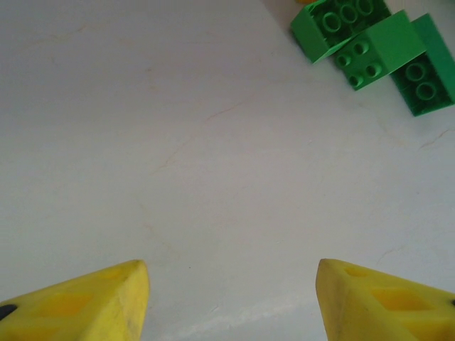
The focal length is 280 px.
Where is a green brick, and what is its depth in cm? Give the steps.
Pixel: (391, 42)
Endpoints: (365, 30), (391, 72)
Apparent size = √((391 − 365)² + (72 − 30)²) = 49 px
Real size ≈ 3.1 cm
Depth = focal length × real size / apparent size = 280 × 3.1 / 49 = 17.7 cm
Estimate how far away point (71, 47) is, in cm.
15.3
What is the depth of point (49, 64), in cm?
14.9
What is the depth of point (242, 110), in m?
0.177
